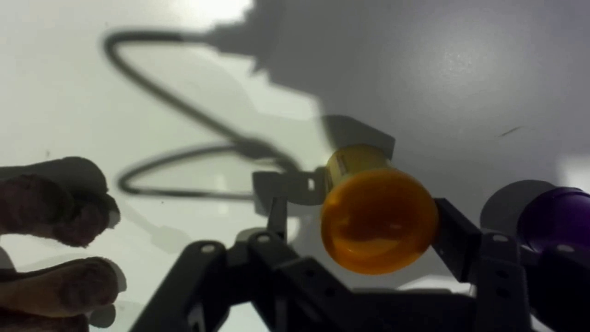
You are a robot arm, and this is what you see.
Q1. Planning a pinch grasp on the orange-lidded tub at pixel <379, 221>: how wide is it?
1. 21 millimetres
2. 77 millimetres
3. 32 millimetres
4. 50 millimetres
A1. 4

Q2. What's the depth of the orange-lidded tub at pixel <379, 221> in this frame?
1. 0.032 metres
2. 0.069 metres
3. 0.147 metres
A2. 3

